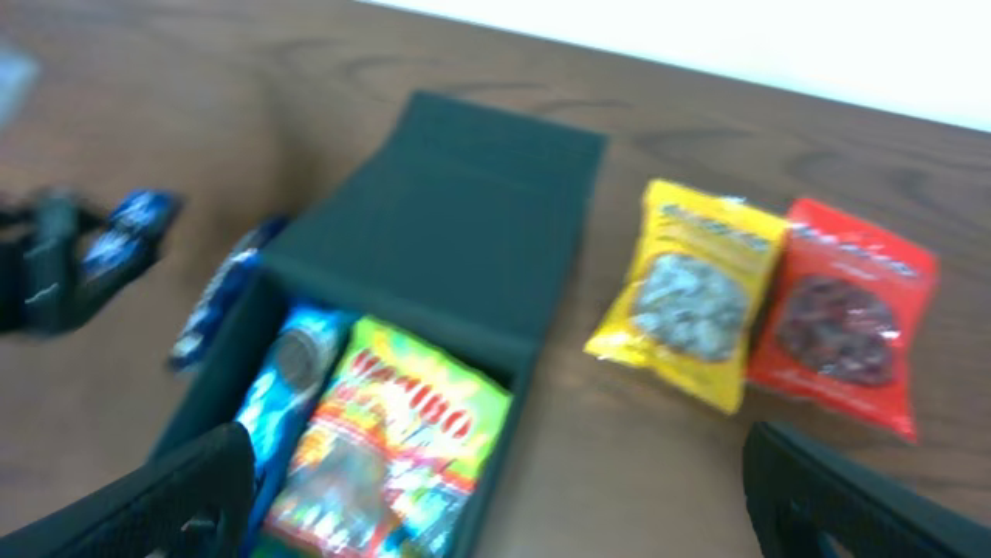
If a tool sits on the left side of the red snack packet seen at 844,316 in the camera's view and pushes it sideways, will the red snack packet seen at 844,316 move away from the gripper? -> yes
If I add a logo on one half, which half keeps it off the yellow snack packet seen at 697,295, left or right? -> left
